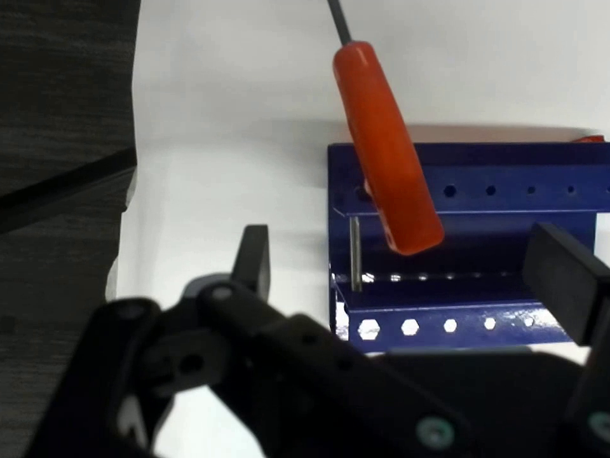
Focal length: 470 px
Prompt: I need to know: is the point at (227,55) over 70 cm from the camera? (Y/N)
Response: N

